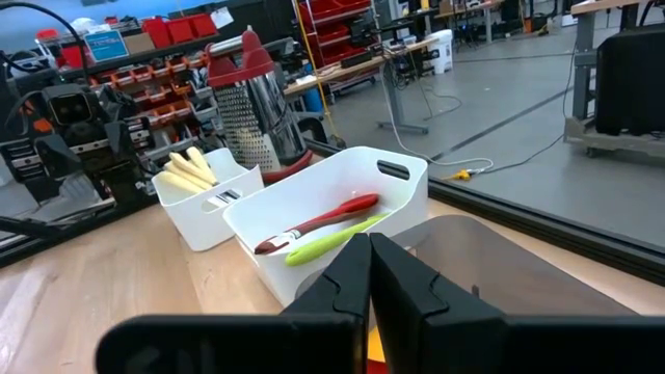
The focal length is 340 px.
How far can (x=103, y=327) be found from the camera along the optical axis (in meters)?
0.376

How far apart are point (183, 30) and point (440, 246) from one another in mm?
2525

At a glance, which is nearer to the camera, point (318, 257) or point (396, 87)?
point (318, 257)

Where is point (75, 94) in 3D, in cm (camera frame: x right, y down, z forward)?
(-37.6, -14.2, 48.5)

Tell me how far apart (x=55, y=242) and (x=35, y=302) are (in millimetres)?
212

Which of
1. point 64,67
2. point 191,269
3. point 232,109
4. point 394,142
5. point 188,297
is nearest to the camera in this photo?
point 188,297

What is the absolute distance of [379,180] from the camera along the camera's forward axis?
1.424 feet

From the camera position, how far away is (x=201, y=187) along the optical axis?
1.814 feet

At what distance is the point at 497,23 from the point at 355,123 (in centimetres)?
339.3

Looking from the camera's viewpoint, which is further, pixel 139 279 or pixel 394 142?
pixel 394 142

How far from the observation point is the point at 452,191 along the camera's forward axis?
41.0 cm

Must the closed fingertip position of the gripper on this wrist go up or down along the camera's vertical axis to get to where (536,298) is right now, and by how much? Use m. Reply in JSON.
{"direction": "down", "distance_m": 0.043}

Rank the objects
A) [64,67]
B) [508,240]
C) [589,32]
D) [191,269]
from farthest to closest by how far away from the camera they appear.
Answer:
[589,32], [64,67], [191,269], [508,240]

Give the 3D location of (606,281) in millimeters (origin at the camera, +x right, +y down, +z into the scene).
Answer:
(215, 71, 264)

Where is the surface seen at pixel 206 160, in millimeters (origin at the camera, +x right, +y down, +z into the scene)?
(-234, -57, 617)

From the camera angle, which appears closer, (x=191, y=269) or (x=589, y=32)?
(x=191, y=269)

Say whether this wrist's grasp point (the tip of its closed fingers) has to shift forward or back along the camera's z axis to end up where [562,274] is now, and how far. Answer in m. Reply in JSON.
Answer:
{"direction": "forward", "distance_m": 0.071}

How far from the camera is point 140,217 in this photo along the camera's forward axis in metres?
0.666

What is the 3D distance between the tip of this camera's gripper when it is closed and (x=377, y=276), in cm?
2.3

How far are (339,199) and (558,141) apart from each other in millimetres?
2577

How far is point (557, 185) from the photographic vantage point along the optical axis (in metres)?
1.954

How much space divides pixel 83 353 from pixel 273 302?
20.5cm

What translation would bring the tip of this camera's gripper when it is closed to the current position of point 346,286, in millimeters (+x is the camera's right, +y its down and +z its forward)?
(-8, 1, -40)

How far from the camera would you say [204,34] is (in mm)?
2320

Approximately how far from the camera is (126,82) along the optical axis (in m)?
2.081

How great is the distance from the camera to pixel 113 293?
1.428 feet

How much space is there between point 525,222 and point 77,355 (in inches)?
18.68
